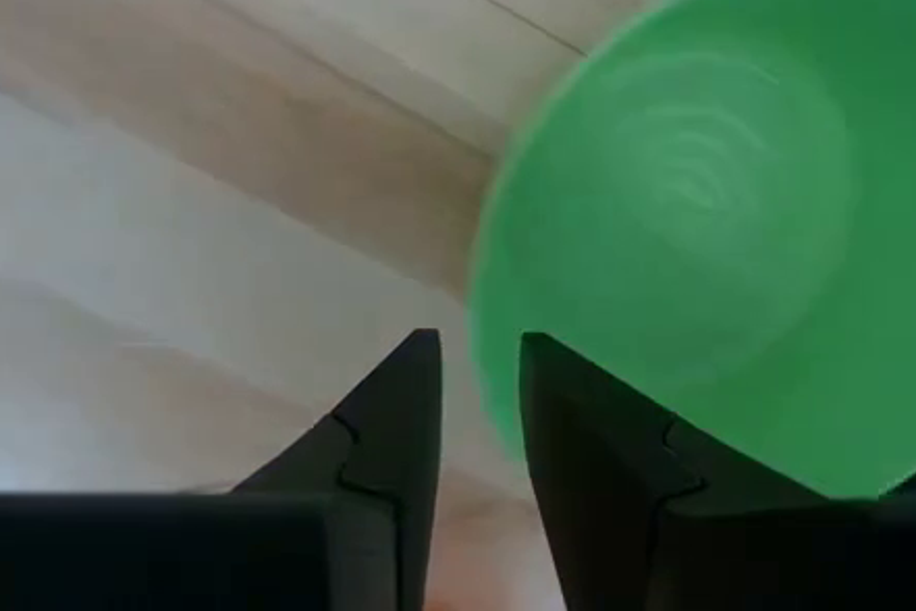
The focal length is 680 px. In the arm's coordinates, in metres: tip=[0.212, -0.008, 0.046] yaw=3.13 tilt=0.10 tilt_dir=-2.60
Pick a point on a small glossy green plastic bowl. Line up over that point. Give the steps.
Small glossy green plastic bowl: pixel (775, 233)
Spot straight below the gripper: (441, 236)
Offset right in the picture ~ 0.086 m
Offset up in the picture ~ 0.000 m
Picture right, in the arm's axes = (cos(yaw), sin(yaw)) = (cos(3.13), sin(3.13)) = (-1.000, 0.012)
Picture up, in the arm's axes = (-sin(yaw), cos(yaw)) = (-0.012, -1.000)
Move = offset right * picture right + offset up * picture up = 0.086 * (-1.000, 0.012) + 0.000 * (-0.012, -1.000) = (-0.086, 0.001) m
New position = tip + move = (0.212, -0.008) + (-0.086, 0.001) = (0.126, -0.007) m
Length of the move = sqrt((-0.086)**2 + 0.001**2) = 0.086 m
Lined up already (within 0.02 m)? 0.086 >= 0.02, so no
